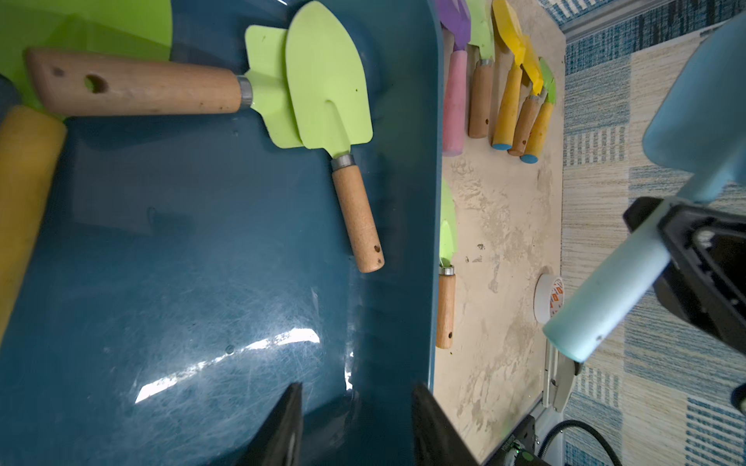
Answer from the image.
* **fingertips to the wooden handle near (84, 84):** 151mm
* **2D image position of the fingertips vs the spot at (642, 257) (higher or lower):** lower
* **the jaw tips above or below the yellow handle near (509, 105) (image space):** below
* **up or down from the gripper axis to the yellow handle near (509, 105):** up
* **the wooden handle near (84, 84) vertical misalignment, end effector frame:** up: 88mm
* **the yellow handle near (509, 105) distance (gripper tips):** 401mm
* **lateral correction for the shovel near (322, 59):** left: 27mm
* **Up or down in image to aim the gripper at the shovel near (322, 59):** up
